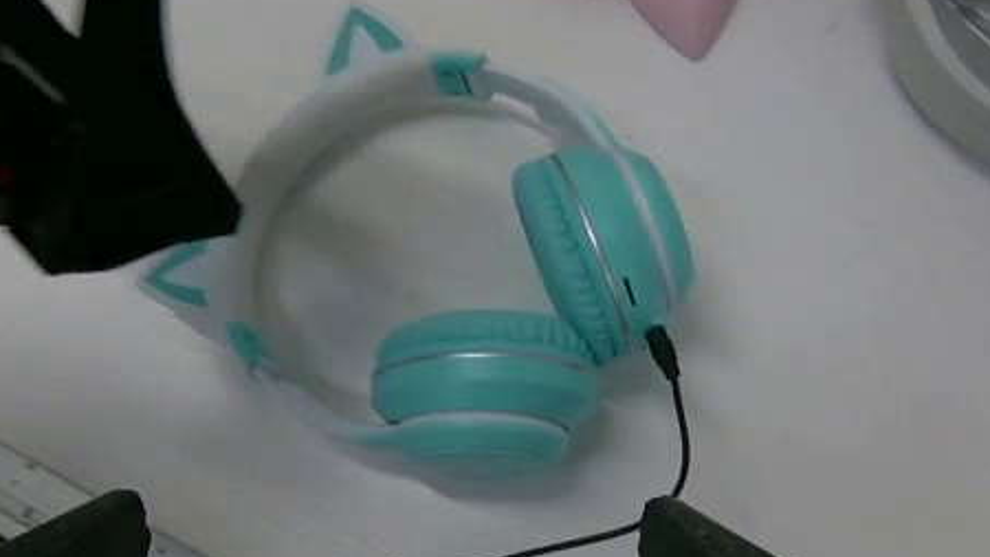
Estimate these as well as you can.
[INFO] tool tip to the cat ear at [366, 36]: 0.316 m.
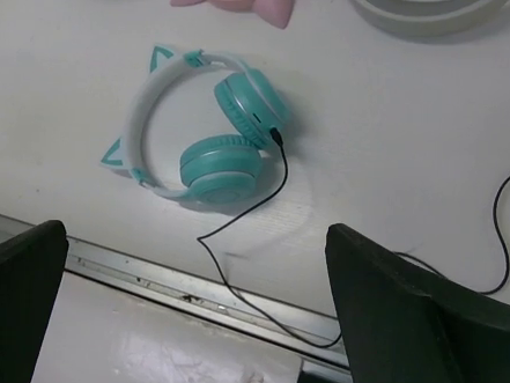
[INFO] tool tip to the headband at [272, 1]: 0.446 m.
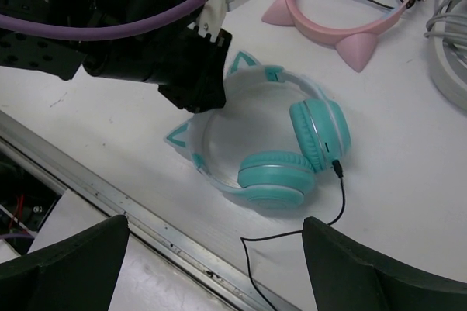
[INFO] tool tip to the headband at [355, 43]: 0.359 m.
